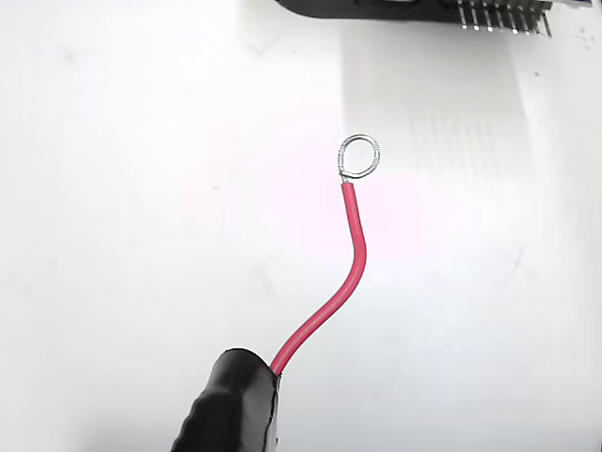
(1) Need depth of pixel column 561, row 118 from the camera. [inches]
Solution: 11.8 inches.
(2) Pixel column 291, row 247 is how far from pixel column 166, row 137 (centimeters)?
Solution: 8.1 centimeters.
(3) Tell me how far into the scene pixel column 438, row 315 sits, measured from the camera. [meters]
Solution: 0.259 meters.
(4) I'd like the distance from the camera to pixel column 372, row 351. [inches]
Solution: 9.9 inches.
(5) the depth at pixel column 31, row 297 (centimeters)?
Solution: 25.9 centimeters.
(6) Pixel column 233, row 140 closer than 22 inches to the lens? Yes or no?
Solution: Yes.
